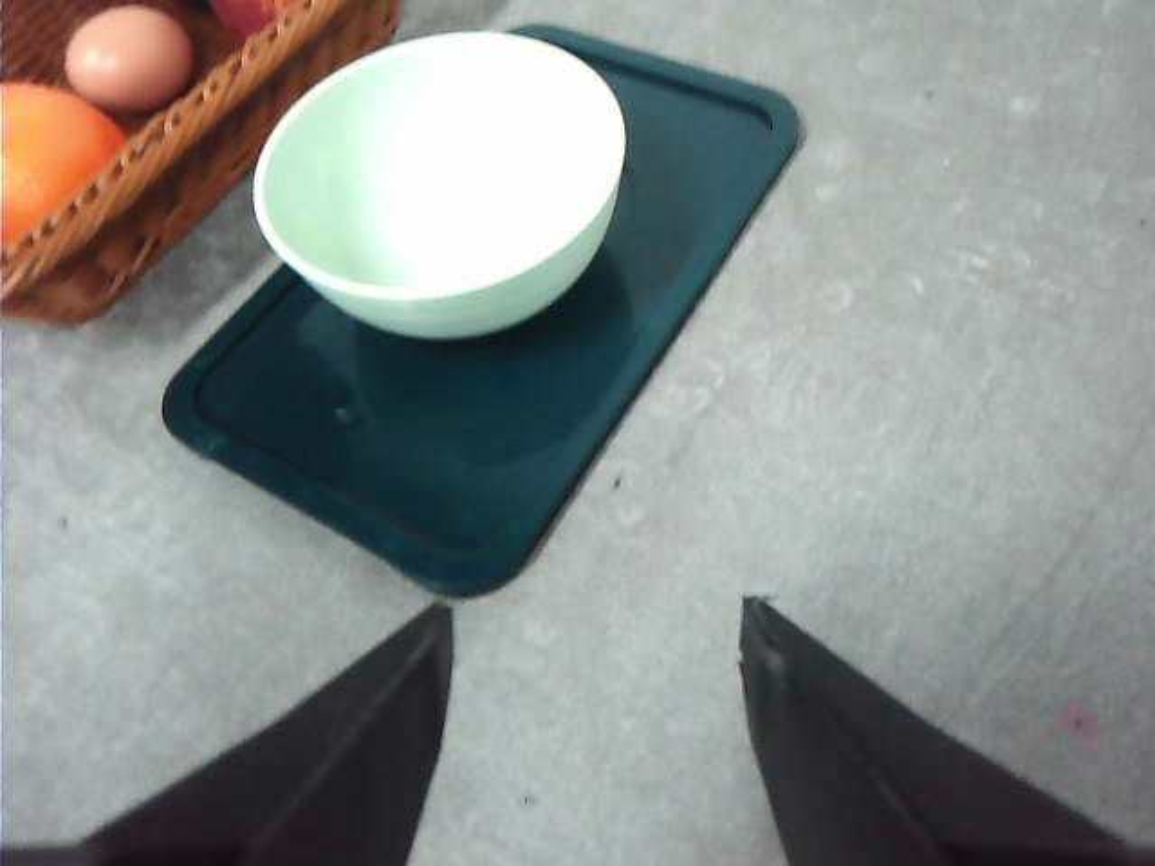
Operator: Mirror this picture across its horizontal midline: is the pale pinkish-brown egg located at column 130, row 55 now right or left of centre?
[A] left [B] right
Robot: A
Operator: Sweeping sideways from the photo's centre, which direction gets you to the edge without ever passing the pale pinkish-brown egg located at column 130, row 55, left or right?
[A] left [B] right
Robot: B
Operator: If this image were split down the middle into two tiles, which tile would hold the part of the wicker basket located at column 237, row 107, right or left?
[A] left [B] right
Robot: A
